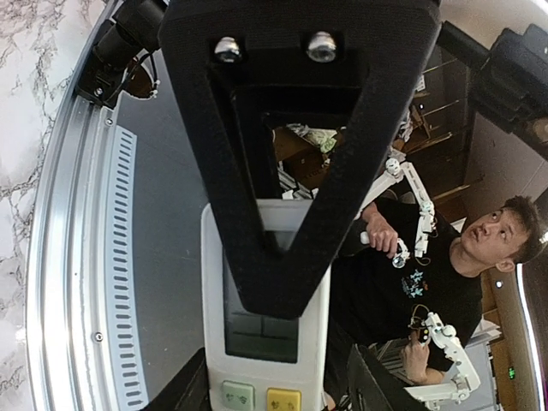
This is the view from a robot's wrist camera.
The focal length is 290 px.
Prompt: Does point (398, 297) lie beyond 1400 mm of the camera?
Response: no

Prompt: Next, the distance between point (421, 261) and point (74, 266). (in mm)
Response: They're about 906 mm apart.

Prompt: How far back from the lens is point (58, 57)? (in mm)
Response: 278 mm.

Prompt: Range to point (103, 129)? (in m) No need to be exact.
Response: It's 0.33 m away.

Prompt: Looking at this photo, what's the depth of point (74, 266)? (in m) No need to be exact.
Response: Maybe 0.24 m.

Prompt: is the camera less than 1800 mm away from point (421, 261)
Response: yes

